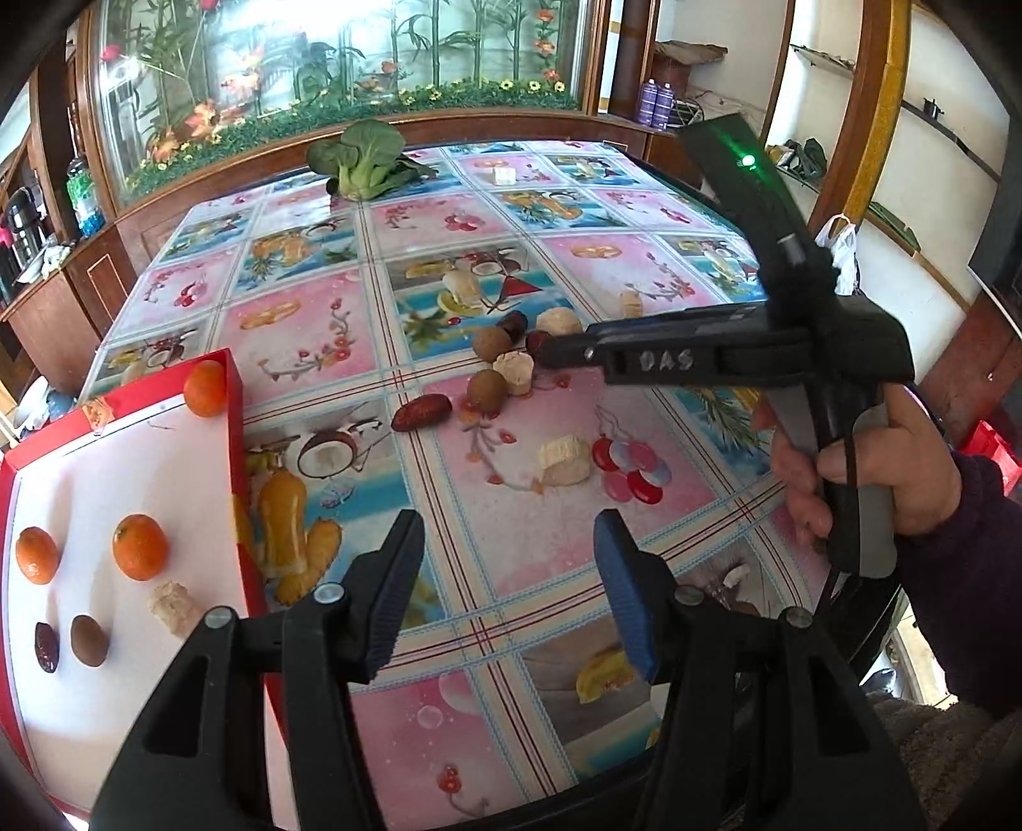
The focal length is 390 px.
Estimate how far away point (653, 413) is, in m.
0.219
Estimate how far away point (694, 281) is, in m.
0.325
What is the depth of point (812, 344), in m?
0.100
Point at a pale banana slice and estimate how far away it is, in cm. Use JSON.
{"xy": [566, 463], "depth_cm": 17.4}
